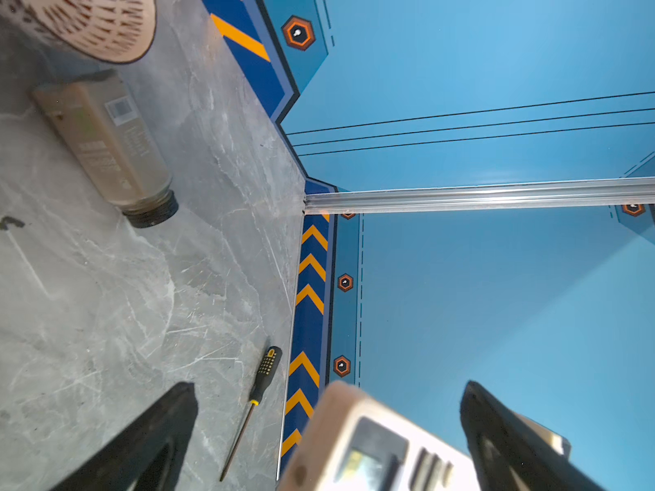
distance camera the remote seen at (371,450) 9.3 cm
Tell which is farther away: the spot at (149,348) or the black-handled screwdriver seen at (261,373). the black-handled screwdriver seen at (261,373)
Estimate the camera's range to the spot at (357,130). 54.8 cm
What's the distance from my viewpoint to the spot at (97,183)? 21.4 cm
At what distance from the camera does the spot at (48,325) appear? 19.4 cm
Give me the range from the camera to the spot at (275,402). 55.6 cm
